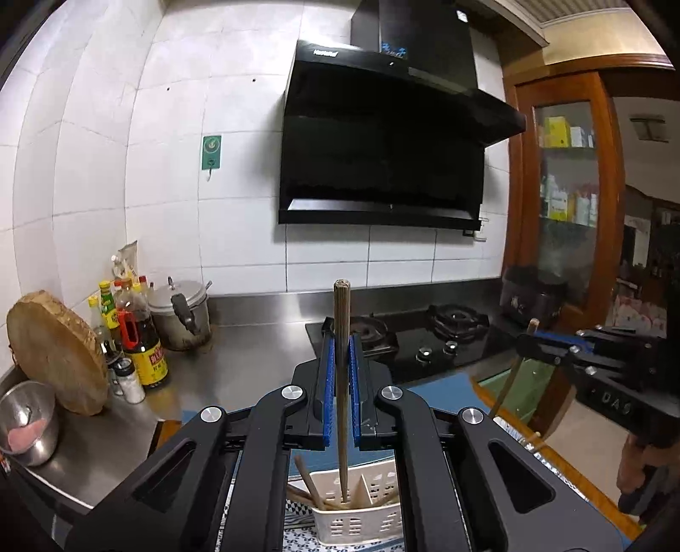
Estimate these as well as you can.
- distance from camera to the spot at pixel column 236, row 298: 0.927 m
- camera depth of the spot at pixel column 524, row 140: 1.043 m
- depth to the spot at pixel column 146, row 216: 0.763 m
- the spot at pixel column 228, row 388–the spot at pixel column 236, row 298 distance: 0.407 m
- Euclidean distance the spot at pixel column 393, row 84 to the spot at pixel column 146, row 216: 0.959 m
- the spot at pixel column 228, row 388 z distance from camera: 0.590 m
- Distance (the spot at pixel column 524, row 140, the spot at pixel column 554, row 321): 0.963 m
